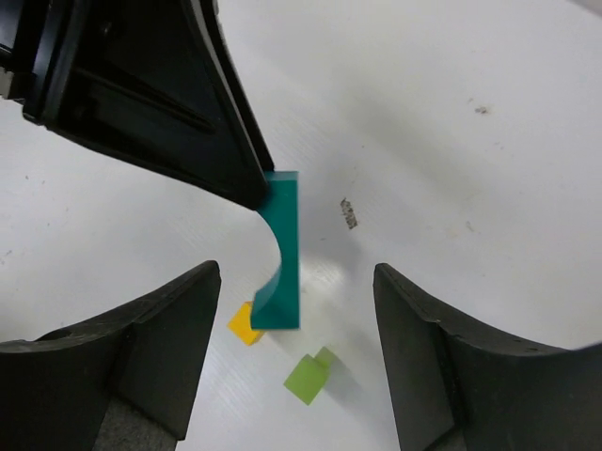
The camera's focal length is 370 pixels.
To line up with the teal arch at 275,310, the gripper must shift left.
